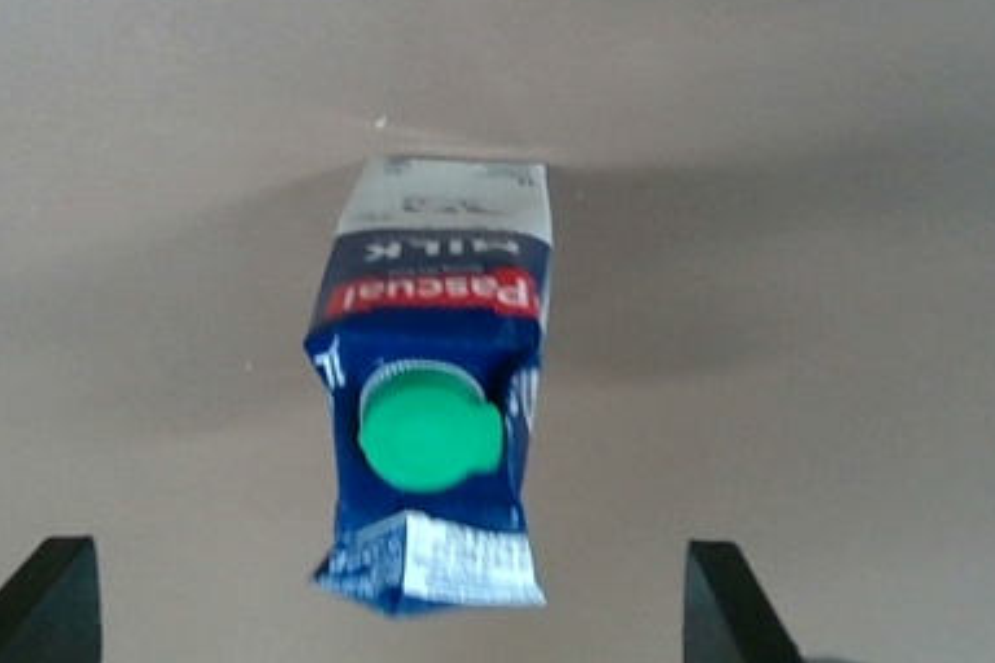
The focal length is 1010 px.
Do you know how wide the milk is? Give it in centimetres.

5.6 cm

What is the depth value of the milk? Give it in centimetres.

25.1 cm

